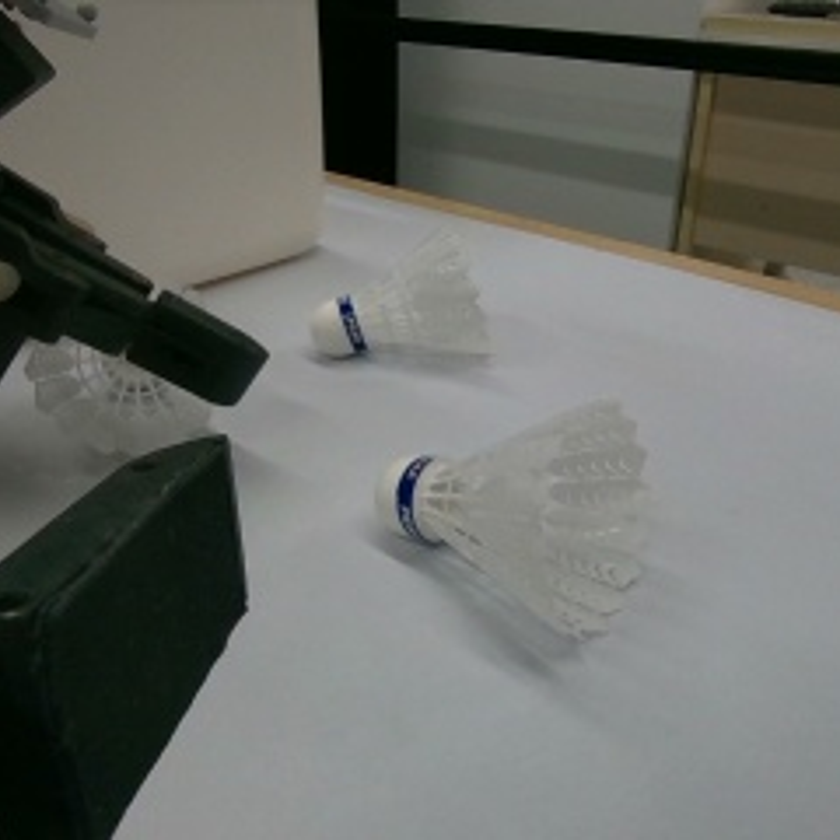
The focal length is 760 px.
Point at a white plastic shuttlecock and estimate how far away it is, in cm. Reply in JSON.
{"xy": [533, 505], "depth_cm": 18.7}
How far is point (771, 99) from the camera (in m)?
1.367
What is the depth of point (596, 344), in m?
0.376
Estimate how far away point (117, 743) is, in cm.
6.8
